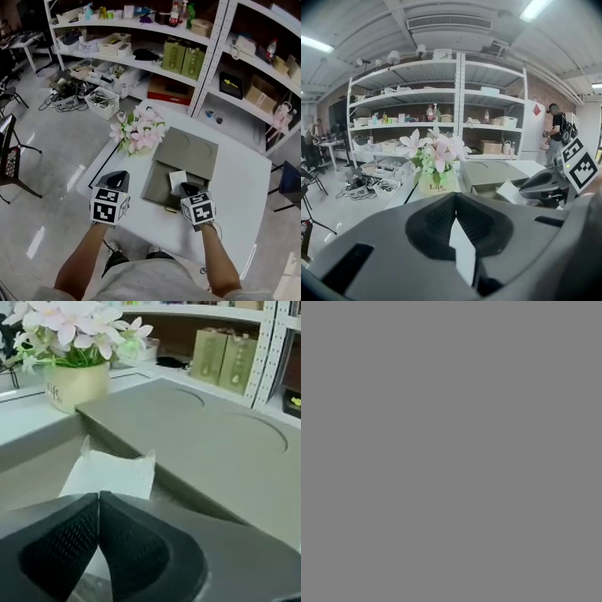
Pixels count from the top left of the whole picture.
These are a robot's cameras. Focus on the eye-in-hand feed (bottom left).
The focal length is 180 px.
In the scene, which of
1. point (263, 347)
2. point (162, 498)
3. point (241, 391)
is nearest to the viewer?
point (162, 498)

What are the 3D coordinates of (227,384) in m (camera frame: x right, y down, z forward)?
(0.441, -0.349, 0.985)

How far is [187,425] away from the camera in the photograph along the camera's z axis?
7.81 inches

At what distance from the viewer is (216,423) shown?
8.29 inches

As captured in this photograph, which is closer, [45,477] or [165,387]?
[45,477]

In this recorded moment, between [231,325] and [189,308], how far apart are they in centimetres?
60.8

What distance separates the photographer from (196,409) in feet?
0.756

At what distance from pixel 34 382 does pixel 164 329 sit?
2001 mm

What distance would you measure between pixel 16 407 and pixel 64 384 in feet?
0.388

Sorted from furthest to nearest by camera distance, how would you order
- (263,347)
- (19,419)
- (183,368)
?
1. (183,368)
2. (263,347)
3. (19,419)

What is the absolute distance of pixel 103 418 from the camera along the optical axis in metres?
0.187

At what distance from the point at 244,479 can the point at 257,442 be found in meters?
0.065

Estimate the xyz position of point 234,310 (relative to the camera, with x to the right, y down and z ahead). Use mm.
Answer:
(452, -635, 723)

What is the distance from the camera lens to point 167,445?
6.55 inches

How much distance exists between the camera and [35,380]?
2.289 meters

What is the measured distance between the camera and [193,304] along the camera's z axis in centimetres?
86.7

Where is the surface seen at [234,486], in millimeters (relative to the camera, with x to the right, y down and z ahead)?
(62, 26, 139)

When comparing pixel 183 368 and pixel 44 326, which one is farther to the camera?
pixel 183 368

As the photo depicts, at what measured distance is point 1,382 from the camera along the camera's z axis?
2.093 metres

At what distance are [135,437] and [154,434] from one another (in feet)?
0.064

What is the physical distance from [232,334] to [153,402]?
3.062 ft

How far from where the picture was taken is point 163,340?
5.697 ft

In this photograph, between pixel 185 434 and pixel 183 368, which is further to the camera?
pixel 183 368
